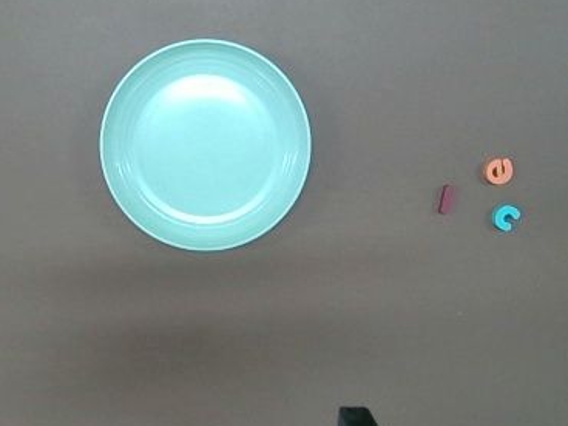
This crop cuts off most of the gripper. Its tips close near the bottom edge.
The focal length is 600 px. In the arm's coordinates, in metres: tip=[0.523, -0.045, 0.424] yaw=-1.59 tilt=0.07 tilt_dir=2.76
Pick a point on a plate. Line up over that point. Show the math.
Plate: pixel (204, 130)
Going straight down, the gripper lands at: (201, 191)
Gap right in the picture ~ 0.003 m
Gap up in the picture ~ 0.058 m
Picture right, in the arm's axes = (cos(yaw), sin(yaw)) = (cos(-1.59), sin(-1.59)) = (-0.019, -1.000)
Picture up, in the arm's axes = (-sin(yaw), cos(yaw)) = (1.000, -0.019)
Move = gap right * picture right + gap up * picture up = 0.003 * (-0.019, -1.000) + 0.058 * (1.000, -0.019) = (0.058, -0.004) m
New position = tip + move = (0.523, -0.045) + (0.058, -0.004) = (0.581, -0.049) m
Length of the move = sqrt(0.058**2 + (-0.004)**2) = 0.058 m
Lined up before the move (within 0.02 m)? 0.058 >= 0.02, so no
